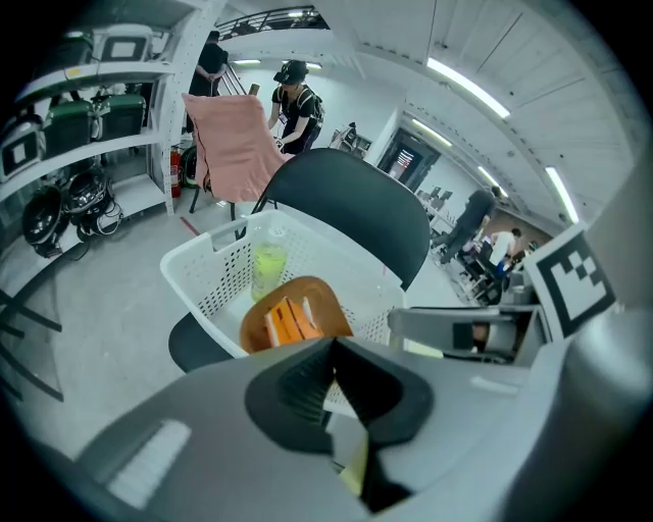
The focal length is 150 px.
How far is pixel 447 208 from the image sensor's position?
254.0cm

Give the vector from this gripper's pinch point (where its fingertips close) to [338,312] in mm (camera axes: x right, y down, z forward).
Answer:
(9, 73, 255)

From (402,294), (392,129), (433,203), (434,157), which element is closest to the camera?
(402,294)

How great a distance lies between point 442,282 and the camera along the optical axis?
2119 mm

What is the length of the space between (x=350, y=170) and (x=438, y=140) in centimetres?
543.5

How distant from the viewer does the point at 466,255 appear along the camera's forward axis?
2908 mm

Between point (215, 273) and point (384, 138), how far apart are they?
4.739 metres

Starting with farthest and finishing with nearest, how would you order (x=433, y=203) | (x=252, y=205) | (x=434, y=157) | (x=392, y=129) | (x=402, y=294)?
1. (x=434, y=157)
2. (x=392, y=129)
3. (x=433, y=203)
4. (x=252, y=205)
5. (x=402, y=294)

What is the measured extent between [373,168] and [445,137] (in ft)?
16.418

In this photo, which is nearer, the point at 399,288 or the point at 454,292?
the point at 399,288

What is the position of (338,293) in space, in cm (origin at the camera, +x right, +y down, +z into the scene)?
(1.7, 7.9, 37.0)

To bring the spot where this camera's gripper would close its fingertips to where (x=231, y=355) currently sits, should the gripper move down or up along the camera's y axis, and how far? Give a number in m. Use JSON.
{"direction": "down", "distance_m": 0.143}

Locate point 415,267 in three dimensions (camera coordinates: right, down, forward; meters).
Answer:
(0.203, 0.016, 0.344)

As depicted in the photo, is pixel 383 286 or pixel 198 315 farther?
pixel 383 286

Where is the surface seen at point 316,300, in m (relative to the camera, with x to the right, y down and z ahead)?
(-0.037, 0.100, 0.384)

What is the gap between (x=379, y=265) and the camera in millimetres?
1597

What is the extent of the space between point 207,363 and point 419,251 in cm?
52.4

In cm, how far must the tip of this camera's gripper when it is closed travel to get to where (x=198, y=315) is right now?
14.2

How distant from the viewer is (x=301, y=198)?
1.156 ft

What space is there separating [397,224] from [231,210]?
940mm

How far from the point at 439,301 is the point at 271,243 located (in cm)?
209.0

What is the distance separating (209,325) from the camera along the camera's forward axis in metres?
0.121

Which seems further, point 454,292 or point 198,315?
point 454,292

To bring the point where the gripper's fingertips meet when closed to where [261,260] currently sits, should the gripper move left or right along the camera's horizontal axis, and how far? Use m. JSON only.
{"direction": "left", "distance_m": 0.135}

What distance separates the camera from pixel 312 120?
3.853 ft

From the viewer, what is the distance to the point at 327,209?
1.170ft

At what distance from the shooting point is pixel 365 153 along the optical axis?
10.344 ft
